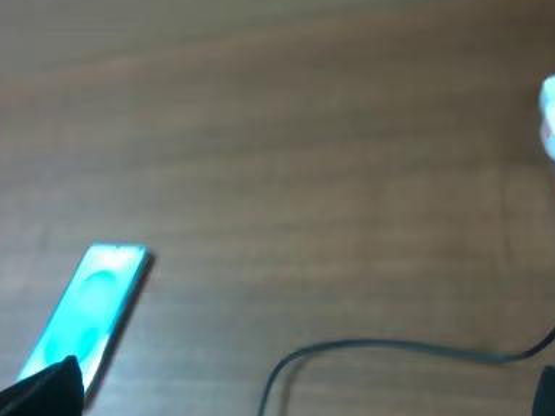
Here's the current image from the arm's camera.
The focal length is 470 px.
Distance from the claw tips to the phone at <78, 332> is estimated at 0.356 m.
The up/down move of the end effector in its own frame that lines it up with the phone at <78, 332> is 0.178 m down.
